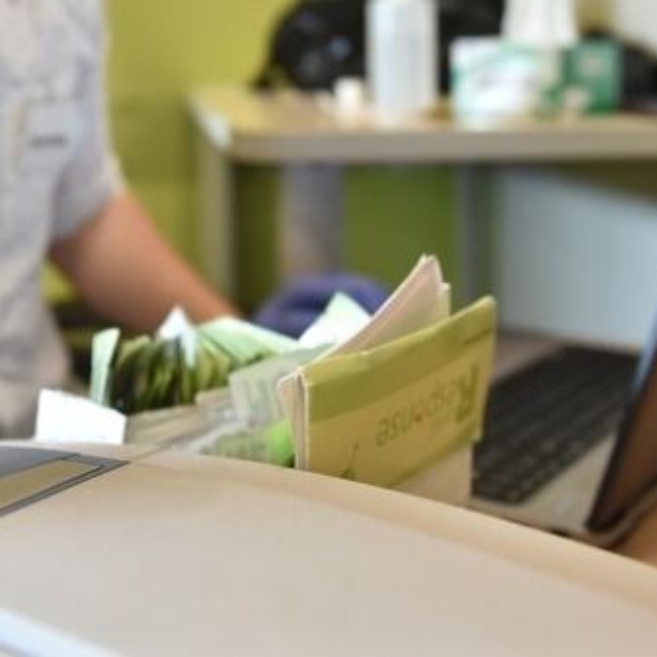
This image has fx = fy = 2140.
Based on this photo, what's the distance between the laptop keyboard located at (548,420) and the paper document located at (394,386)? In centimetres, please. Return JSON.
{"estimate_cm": 34.0}
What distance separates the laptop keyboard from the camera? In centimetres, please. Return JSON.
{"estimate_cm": 113.5}
